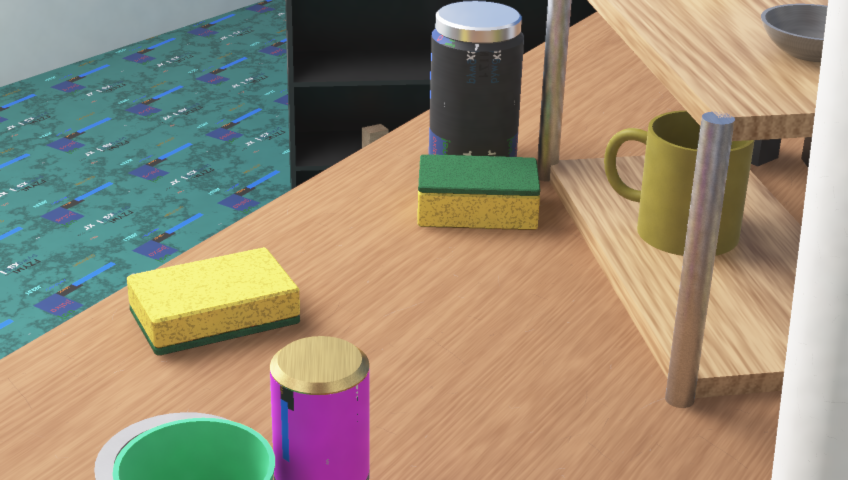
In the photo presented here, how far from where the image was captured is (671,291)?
1015mm

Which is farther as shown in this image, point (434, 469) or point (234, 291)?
point (234, 291)

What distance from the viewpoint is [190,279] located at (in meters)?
0.99

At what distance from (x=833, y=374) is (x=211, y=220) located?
7.126ft

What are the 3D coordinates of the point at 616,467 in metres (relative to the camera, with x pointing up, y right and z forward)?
(-0.145, 0.123, 0.849)

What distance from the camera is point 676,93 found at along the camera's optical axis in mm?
886

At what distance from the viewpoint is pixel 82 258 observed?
7.926 feet

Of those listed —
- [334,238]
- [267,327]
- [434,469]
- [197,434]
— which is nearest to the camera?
[197,434]

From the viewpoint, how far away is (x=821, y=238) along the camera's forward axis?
0.45 m

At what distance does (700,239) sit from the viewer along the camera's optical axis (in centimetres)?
84.7

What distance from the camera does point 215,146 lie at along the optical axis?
9.386 feet

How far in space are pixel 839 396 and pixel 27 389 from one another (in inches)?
24.16

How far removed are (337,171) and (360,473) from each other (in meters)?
0.54

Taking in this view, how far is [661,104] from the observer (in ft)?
4.55

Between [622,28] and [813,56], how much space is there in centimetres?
15.0

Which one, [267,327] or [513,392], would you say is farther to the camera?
[267,327]

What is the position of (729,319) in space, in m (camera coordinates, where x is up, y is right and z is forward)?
(-0.059, 0.225, 0.981)
